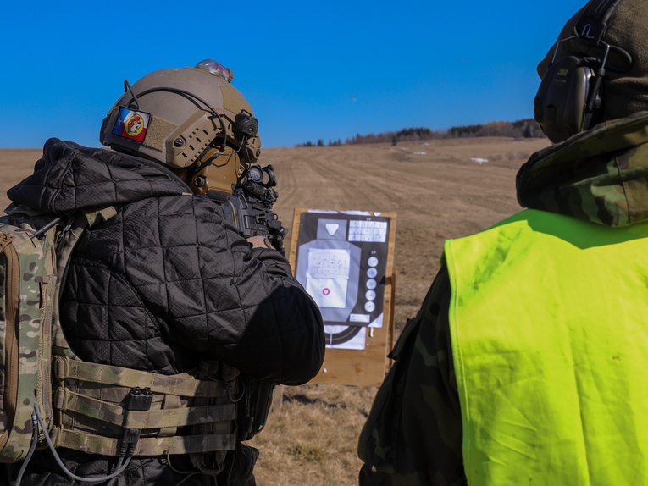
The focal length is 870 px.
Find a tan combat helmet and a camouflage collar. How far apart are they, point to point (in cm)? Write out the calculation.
Tan combat helmet: at (186, 125), depth ≈ 158.3 cm
Camouflage collar: at (642, 166), depth ≈ 99.7 cm
Difference across the image ≈ 68.8 cm
Depth difference = 158.3 − 99.7 = 58.6 cm
Total distance = √(difference across the image² + depth difference²) = √(68.8² + 58.6²) = 90.4 cm
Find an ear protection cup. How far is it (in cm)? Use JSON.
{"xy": [584, 71], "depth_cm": 110.2}
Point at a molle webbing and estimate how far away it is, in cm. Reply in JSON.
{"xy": [156, 422], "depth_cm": 137.9}
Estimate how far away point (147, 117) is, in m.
1.54
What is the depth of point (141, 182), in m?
1.38
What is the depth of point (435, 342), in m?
1.02
